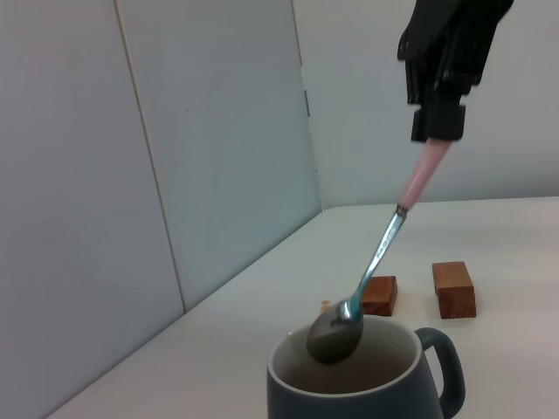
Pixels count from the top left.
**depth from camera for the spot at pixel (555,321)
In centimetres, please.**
43.0 cm

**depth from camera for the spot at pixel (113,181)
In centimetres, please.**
50.6 cm

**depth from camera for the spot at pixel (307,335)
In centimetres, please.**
30.0 cm

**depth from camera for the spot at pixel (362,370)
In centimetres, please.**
29.5 cm

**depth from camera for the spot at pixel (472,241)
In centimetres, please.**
63.6 cm

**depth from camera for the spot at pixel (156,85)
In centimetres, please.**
56.2 cm

